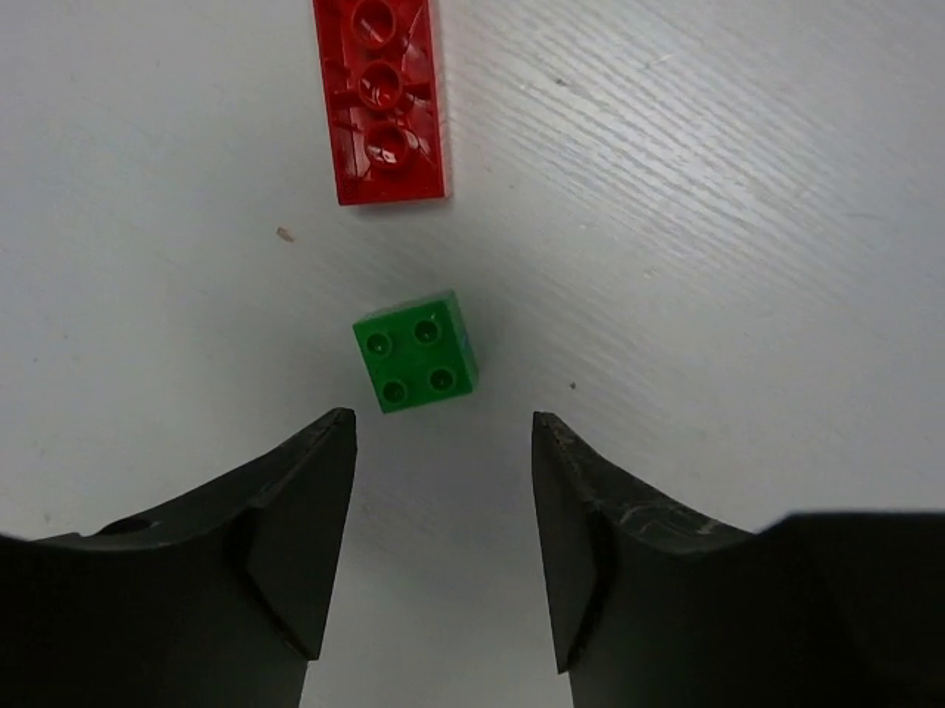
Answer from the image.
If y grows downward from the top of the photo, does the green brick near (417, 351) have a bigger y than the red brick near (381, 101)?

yes

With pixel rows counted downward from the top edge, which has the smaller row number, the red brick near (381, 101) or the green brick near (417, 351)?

the red brick

